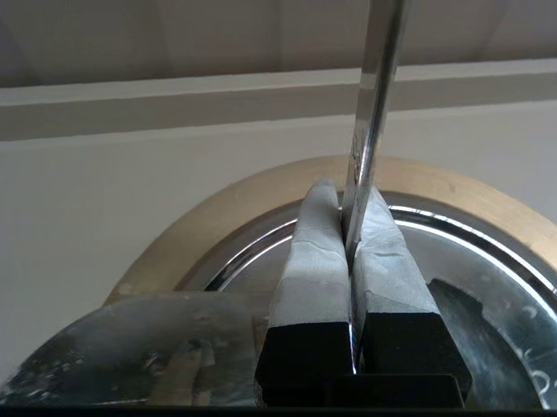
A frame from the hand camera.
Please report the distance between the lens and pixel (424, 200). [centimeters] 21.6 cm
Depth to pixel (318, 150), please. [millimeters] 265 mm
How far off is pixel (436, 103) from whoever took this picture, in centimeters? 27.2 cm
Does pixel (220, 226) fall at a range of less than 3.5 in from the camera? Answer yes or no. No
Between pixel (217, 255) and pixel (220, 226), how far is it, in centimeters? 1.7 cm
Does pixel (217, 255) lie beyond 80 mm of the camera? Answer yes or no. Yes
